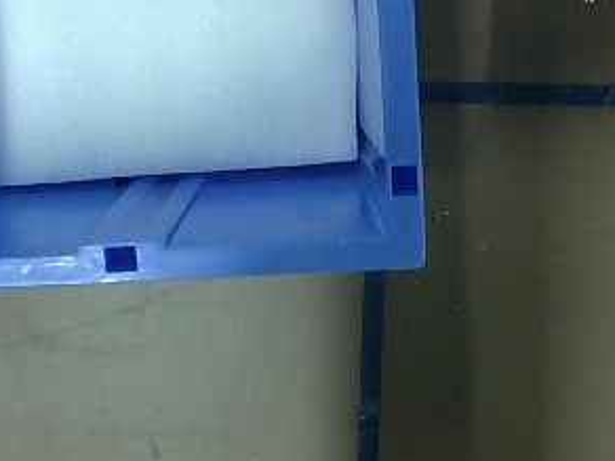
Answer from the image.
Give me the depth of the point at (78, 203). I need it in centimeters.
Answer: Approx. 41.1 cm
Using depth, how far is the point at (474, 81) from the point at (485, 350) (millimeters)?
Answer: Approx. 129 mm
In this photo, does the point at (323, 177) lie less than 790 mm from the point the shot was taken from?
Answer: Yes
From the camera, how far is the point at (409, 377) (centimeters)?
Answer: Approx. 47.9 cm
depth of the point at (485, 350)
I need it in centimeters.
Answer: Approx. 47.5 cm
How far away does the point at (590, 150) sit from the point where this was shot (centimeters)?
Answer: Approx. 45.1 cm
